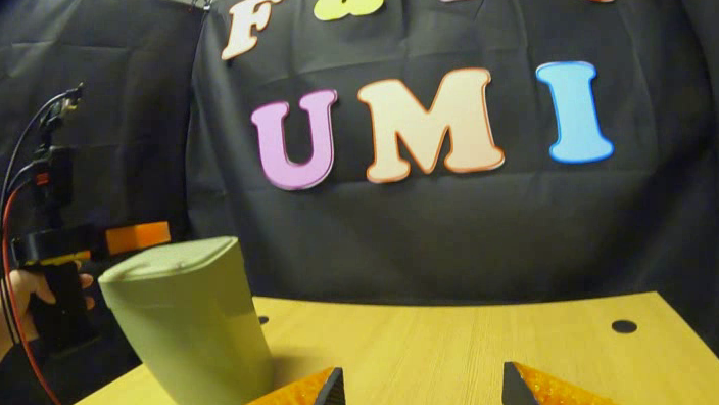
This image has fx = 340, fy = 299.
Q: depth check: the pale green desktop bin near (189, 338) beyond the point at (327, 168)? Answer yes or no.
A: no
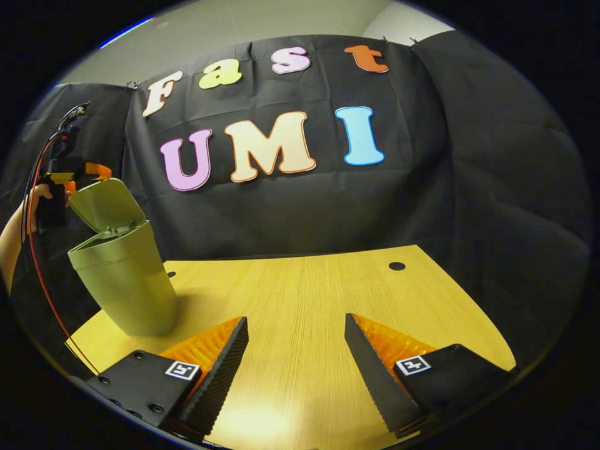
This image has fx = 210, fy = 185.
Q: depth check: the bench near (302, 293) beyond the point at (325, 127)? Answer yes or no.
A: no
